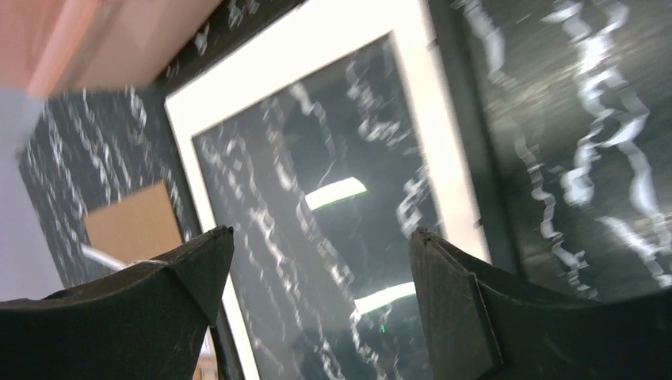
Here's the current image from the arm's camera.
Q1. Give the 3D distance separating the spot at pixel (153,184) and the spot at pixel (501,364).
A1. 48.0 cm.

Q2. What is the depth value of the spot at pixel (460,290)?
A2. 8.9 cm.

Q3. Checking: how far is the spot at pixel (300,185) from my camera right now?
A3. 31.0 cm.

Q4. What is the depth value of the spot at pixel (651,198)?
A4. 17.6 cm.

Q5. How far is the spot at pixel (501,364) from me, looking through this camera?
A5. 6.9 cm.

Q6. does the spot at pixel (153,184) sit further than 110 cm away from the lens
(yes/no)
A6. No.

